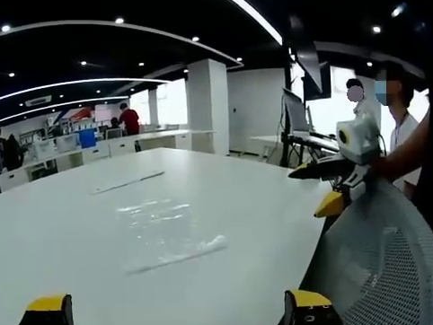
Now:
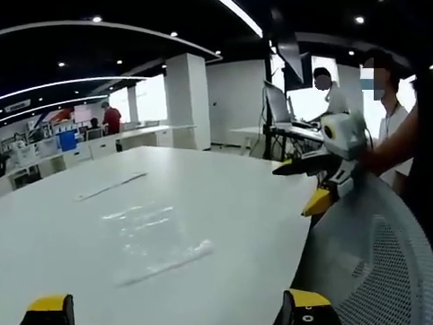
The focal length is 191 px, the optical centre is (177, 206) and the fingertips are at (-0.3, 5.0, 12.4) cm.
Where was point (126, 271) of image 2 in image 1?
[137, 261]
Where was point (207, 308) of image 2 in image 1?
[217, 300]
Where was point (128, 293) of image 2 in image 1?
[138, 282]
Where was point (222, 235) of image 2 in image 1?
[236, 232]
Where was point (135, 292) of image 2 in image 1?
[145, 281]
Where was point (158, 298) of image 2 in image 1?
[167, 288]
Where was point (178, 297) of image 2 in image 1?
[188, 288]
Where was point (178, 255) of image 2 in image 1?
[191, 248]
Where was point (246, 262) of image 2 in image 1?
[260, 259]
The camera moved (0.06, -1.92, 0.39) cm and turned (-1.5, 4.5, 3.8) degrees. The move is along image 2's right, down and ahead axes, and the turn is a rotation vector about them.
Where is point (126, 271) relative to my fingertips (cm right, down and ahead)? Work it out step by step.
In image 1: (137, 261)
Lens distortion: too large to triangulate
Estimated depth: about 27.8 cm
Right of the camera: about -8.0 cm
Down from the camera: about 10.1 cm
From the fingertips = (right, down, depth) - fingertips = (-8.0, 10.1, 27.8) - (-0.3, 5.0, 12.4) = (-7.7, 5.1, 15.4) cm
Is that point where the fingertips would close? no
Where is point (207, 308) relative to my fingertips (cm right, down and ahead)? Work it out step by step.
In image 1: (217, 300)
Lens distortion: too large to triangulate
Estimated depth: about 21.1 cm
Right of the camera: about 3.8 cm
Down from the camera: about 12.6 cm
From the fingertips = (right, down, depth) - fingertips = (3.8, 12.6, 21.1) - (-0.3, 5.0, 12.4) = (4.1, 7.6, 8.7) cm
Is that point where the fingertips would close? no
